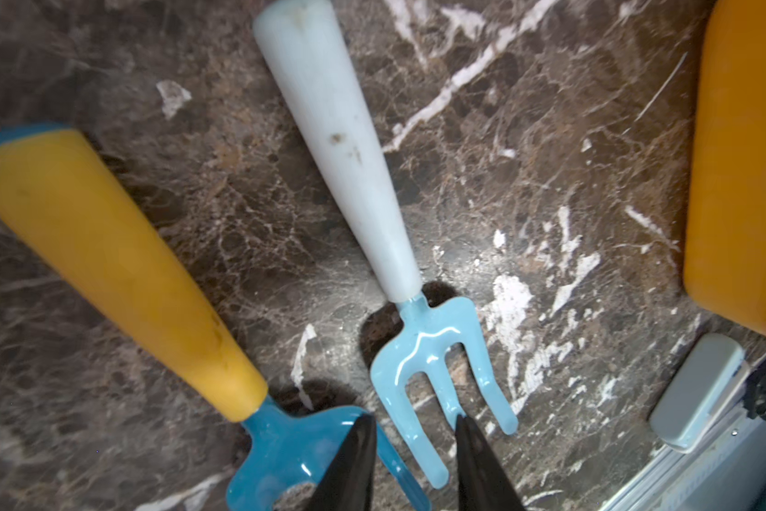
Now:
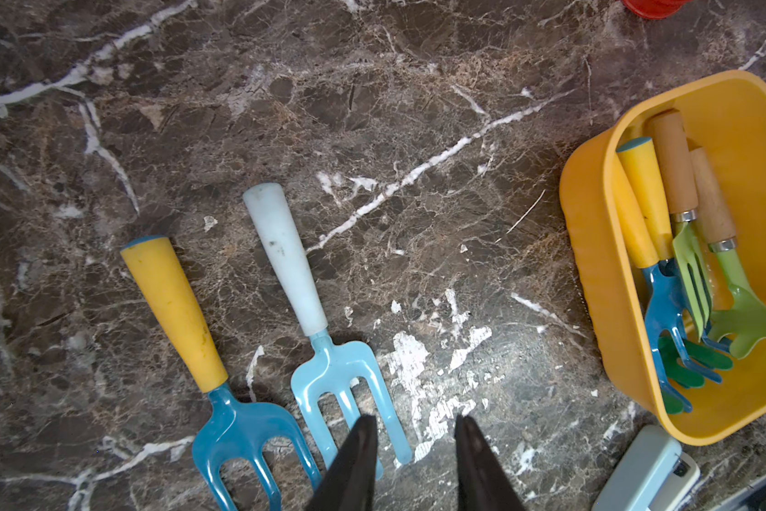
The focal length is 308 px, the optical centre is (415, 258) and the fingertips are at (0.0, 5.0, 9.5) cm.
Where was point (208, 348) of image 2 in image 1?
[230, 350]
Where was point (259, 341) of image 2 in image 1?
[306, 317]
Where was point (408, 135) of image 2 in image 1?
out of view
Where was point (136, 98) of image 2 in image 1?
out of view
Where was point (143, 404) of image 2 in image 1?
[114, 455]
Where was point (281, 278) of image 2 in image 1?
[349, 209]
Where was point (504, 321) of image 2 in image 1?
[614, 243]
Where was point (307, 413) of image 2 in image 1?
[390, 403]
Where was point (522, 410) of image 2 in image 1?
[612, 342]
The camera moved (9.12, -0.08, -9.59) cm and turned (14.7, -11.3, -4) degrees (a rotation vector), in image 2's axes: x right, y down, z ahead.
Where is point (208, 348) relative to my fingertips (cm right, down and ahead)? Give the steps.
Match in image 1: (230, 350)
Lens distortion: small
Without the rotation = (230, 350) rotated by (-14.7, 11.3, 4) degrees = (282, 419)
Shift in x = 282 - 208 = 74 px
Pixels from centre = 282 - 415 = -133 px
Depth = (focal length * move right - pixels from centre * move ahead) / shift = (308 * 9.12 - (-133) * (-9.59)) / 74 = (2808.96 - 1275.47) / 74 = 1533.49 / 74 = 20.7 cm
Right of the camera: about -13.9 cm
Down from the camera: about 5.6 cm
From the fingertips = (right, down, depth) - fingertips = (-13.9, 5.6, 20.7) - (0.0, 5.0, 9.5) = (-13.9, 0.6, 11.2) cm
Between the fingers? no
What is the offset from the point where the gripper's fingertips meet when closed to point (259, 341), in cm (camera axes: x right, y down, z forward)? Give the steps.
Match in image 1: (306, 317)
Lens distortion: small
Without the rotation = (306, 317) rotated by (-14.7, 11.3, 4) degrees = (358, 394)
Shift in x = 358 - 259 = 99 px
Pixels from centre = 358 - 415 = -57 px
Depth = (focal length * move right - pixels from centre * move ahead) / shift = (308 * 9.12 - (-57) * (-9.59)) / 99 = (2808.96 - 546.63) / 99 = 2262.33 / 99 = 22.9 cm
Right of the camera: about -11.6 cm
Down from the camera: about 5.7 cm
From the fingertips = (right, down, depth) - fingertips = (-11.6, 5.7, 22.9) - (0.0, 5.0, 9.5) = (-11.6, 0.7, 13.4) cm
Between the fingers? no
